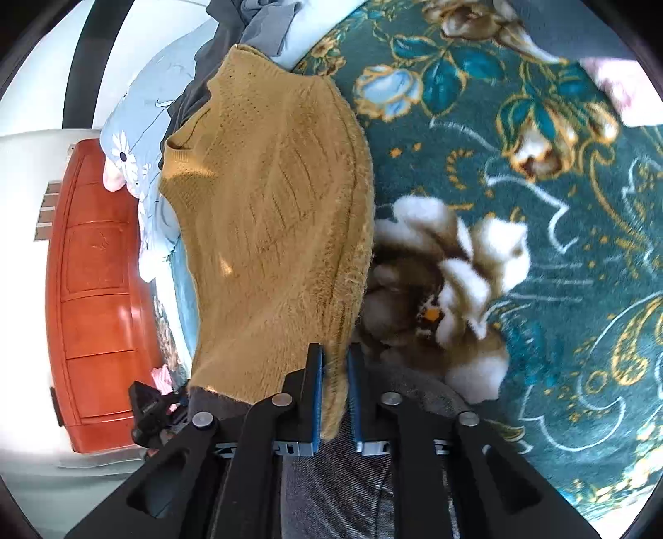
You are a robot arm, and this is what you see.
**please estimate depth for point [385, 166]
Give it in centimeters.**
19.0 cm

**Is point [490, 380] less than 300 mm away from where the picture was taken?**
Yes

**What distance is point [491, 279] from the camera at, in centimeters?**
14.2 cm

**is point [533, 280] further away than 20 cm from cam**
No

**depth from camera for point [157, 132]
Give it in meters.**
0.632 m

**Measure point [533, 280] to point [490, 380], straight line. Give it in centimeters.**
7.3 cm

